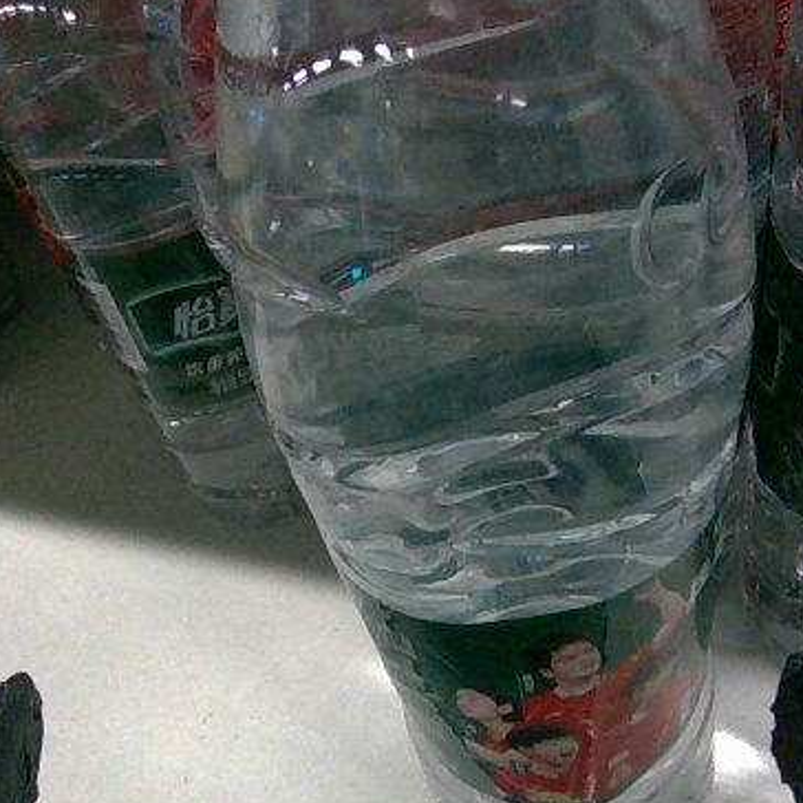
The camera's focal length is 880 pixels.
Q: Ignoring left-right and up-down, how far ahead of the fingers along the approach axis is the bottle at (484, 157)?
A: The gripper's remaining advance to be level with the bottle at (484, 157) is 1.3 cm.
